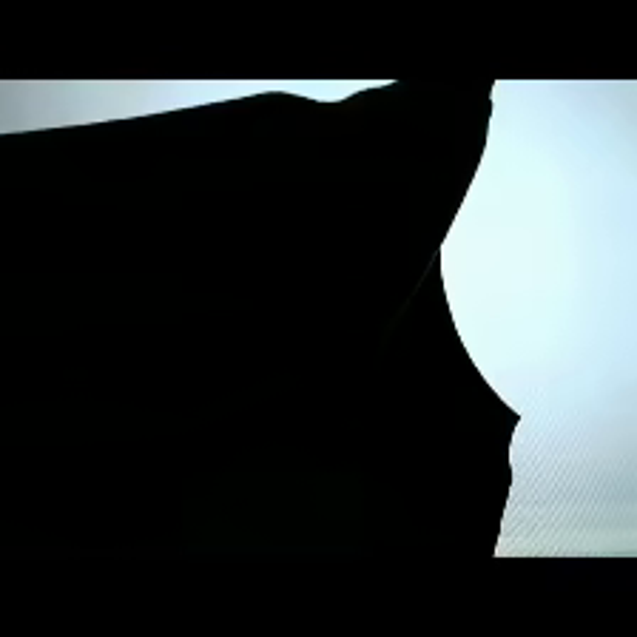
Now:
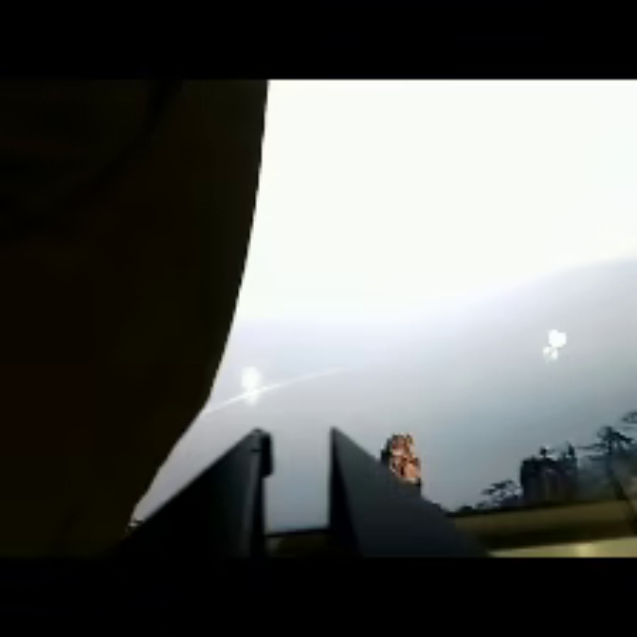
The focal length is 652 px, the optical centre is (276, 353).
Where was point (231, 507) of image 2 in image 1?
on the gripper
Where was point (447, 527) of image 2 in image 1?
on the gripper
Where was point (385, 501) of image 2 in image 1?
on the gripper
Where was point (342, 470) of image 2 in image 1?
on the gripper
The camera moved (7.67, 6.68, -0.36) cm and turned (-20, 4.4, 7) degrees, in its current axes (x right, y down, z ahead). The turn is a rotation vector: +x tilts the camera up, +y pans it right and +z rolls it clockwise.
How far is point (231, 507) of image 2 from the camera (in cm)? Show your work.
In image 1: it moves with the camera, so can't triangulate
Depth by eye ≈ 14.3 cm
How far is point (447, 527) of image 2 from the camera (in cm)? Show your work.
In image 1: it moves with the camera, so can't triangulate
Depth by eye ≈ 13.1 cm
